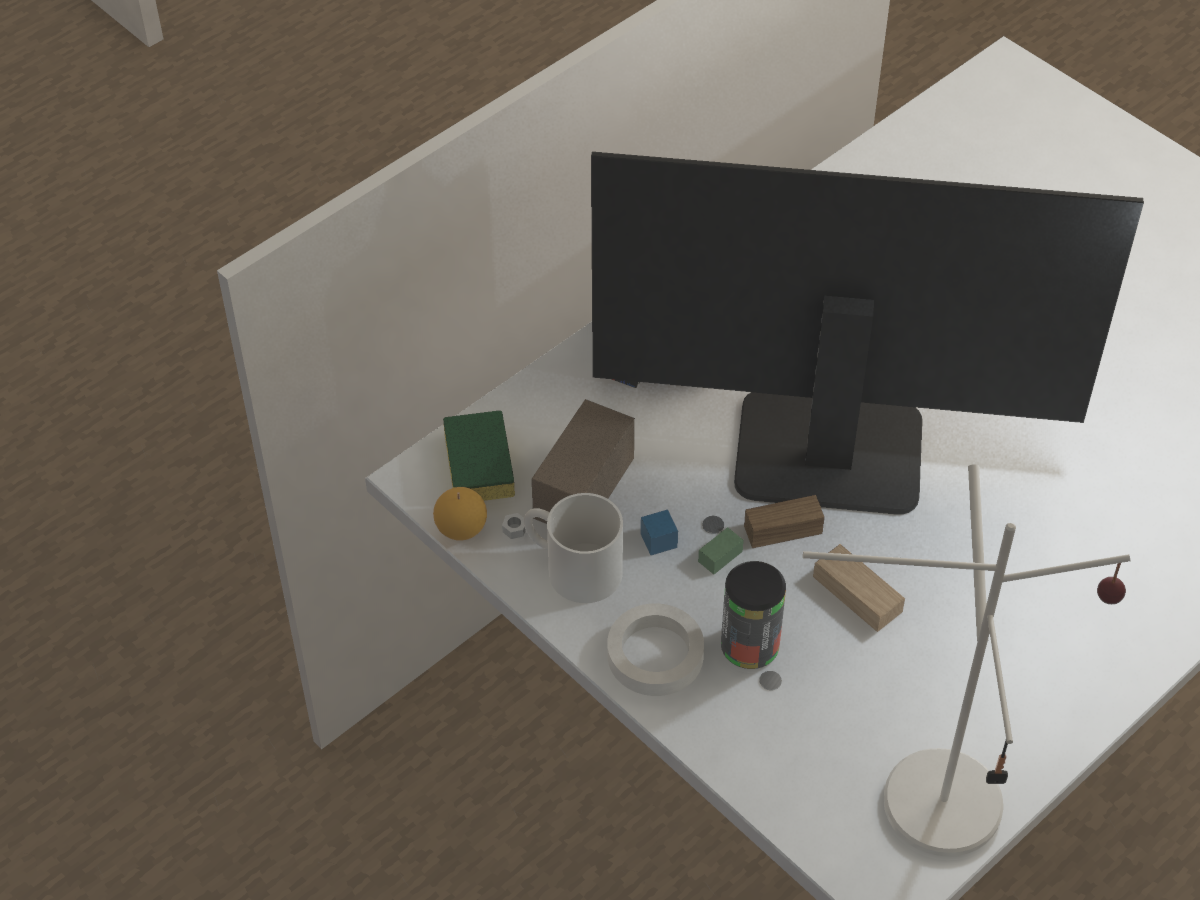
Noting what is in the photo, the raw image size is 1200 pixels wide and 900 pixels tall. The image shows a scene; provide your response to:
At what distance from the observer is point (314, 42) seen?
4.387m

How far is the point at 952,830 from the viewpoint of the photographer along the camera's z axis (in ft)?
7.296

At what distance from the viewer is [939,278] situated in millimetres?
2303

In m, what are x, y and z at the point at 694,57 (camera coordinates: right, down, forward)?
(0.130, -0.541, 2.922)

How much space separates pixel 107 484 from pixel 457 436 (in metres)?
1.311

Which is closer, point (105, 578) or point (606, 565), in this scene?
point (606, 565)

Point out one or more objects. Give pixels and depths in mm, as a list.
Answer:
- mug (582, 546): 2470 mm
- sponge (480, 454): 2520 mm

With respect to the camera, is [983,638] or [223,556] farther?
[223,556]

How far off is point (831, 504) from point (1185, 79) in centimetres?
218.3

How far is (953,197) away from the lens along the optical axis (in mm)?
2208

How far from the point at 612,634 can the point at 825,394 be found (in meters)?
0.370

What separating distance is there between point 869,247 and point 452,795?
1.346 m

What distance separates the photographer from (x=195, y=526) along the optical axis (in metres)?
3.598

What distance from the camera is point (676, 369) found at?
247.3 centimetres

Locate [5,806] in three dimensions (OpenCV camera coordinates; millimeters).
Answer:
(-914, 548, 3260)

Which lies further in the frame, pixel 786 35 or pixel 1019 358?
pixel 786 35

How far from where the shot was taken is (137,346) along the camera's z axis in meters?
3.857

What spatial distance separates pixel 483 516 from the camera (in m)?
2.456
